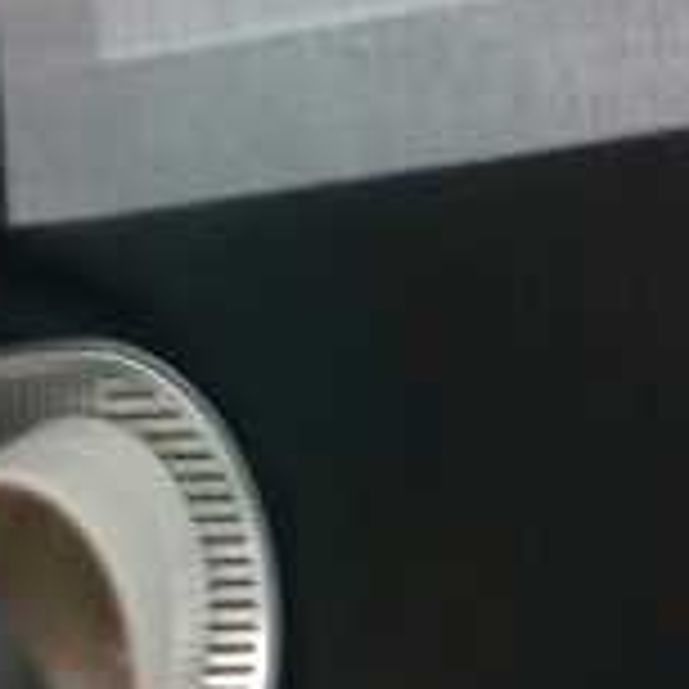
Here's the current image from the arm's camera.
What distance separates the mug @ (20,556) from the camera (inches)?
16.7 inches

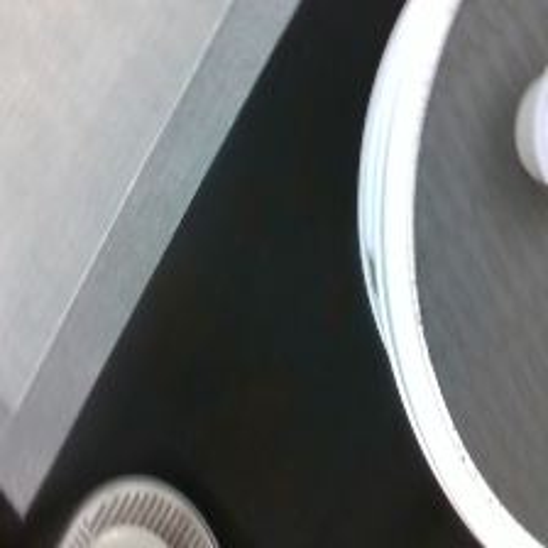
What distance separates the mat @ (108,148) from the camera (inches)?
19.2 inches

